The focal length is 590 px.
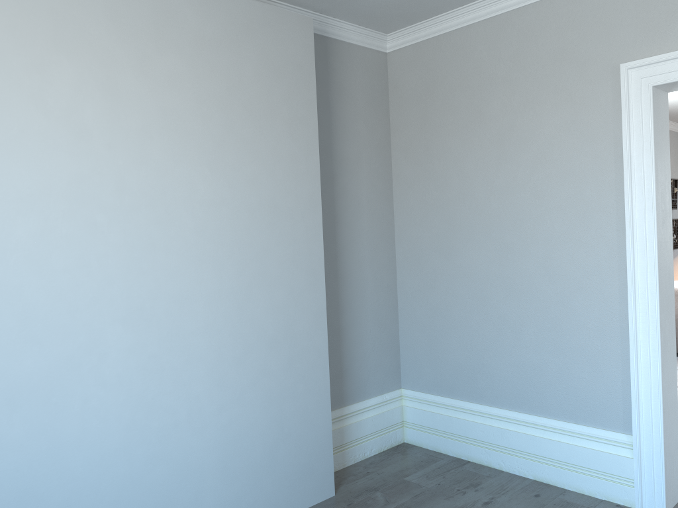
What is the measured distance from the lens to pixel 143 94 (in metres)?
2.49

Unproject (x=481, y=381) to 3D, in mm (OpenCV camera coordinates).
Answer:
(866, 805, 3581)

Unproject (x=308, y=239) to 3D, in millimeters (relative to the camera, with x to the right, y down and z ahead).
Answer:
(-160, -55, 3118)

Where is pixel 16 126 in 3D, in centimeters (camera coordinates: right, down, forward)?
(-118, -46, 215)

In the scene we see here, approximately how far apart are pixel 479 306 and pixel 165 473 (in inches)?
78.8

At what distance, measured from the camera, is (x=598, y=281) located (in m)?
3.04

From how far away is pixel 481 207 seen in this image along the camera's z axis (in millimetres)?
3516

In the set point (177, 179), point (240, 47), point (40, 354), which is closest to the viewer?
point (40, 354)

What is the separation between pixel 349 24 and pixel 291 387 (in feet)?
7.26

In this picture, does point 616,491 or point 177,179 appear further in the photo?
point 616,491

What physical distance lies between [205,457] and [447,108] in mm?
2440

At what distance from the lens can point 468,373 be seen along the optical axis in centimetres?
364

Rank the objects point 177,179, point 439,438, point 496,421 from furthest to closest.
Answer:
1. point 439,438
2. point 496,421
3. point 177,179

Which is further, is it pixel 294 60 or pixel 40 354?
pixel 294 60

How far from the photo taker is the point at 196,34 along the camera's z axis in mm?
2671

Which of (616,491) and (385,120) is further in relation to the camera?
(385,120)

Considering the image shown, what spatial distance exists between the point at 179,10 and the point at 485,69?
1.78 m

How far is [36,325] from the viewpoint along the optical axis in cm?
219

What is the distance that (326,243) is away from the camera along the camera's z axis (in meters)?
3.58

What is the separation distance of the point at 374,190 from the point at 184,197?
62.1 inches

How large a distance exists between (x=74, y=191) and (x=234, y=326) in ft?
3.09

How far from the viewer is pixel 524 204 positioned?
130 inches

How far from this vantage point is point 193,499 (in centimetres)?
263
